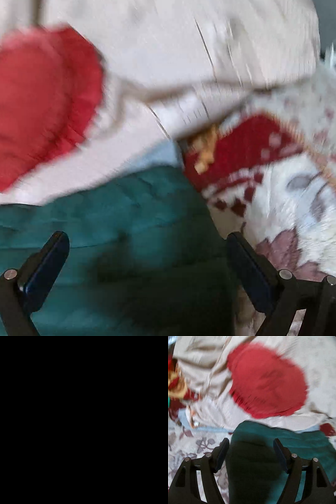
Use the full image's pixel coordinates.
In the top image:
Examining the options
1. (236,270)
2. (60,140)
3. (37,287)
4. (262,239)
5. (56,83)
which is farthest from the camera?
(60,140)

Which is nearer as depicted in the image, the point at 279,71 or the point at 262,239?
the point at 262,239

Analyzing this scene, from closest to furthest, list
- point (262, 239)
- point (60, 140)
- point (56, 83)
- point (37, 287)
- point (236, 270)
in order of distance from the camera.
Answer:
point (37, 287)
point (236, 270)
point (262, 239)
point (56, 83)
point (60, 140)

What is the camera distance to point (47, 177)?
1.022ft

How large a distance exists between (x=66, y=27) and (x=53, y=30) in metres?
0.035

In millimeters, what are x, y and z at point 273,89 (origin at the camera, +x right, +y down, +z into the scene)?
(216, -157, 322)

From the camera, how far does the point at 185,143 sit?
1.174 ft

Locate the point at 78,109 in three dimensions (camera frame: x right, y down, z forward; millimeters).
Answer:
(-165, -112, 319)

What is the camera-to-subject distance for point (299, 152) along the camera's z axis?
0.219 metres

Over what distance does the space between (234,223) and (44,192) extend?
1.065 ft

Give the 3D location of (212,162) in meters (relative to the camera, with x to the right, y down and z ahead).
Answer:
(0.078, -0.010, 0.328)

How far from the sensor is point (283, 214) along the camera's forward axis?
0.676 feet

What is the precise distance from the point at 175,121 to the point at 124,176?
118 millimetres

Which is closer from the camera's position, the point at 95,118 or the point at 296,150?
the point at 296,150

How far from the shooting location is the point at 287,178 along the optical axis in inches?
8.52

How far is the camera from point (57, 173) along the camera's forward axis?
313 millimetres

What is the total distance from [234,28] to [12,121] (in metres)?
0.455

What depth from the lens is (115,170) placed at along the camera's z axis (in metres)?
0.293

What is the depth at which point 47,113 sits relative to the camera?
0.942ft

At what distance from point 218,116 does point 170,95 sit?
0.089m

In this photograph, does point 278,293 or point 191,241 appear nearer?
point 278,293

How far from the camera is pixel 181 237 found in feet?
0.578

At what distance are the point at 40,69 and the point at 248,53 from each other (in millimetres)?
374
